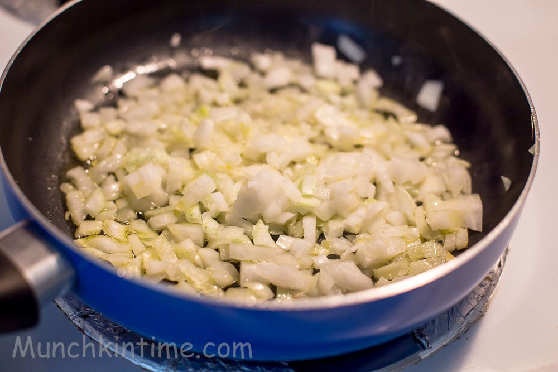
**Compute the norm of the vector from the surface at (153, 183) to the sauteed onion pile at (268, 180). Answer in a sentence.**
It's about 5.1 centimetres.

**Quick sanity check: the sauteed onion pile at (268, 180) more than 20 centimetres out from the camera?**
yes

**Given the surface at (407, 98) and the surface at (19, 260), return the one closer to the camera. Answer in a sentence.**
The surface at (19, 260) is nearer the lens.

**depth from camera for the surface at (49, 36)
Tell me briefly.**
33.9 centimetres.

